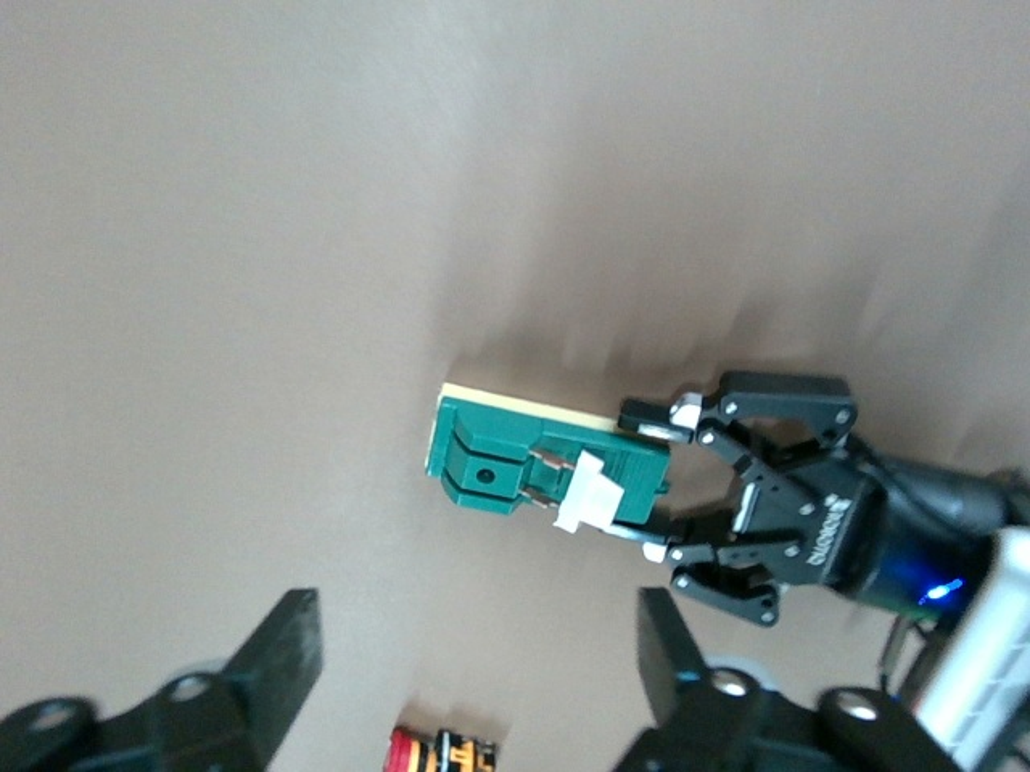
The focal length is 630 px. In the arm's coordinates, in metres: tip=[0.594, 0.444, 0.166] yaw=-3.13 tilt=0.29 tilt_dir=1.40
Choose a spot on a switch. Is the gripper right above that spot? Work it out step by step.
Switch: pixel (531, 468)
Where the gripper would land: (512, 372)
Error right in the image ≈ 0.011 m
Error up in the image ≈ -0.038 m
Image right, in the arm's axes = (cos(yaw), sin(yaw)) = (cos(-3.13), sin(-3.13)) = (-1.000, -0.012)
Image up, in the arm's axes = (-sin(yaw), cos(yaw)) = (0.012, -1.000)
Move = error right × image right + error up × image up = 0.011 × (-1.000, -0.012) + (-0.038) × (0.012, -1.000) = (-0.011, 0.038) m
Target = tip + move = (0.594, 0.444) + (-0.011, 0.038) = (0.583, 0.482) m
Length of the move = √((-0.011)² + 0.038²) = 0.040 m
Lined up (within 0.02 m)? 0.040 ≥ 0.02, so no
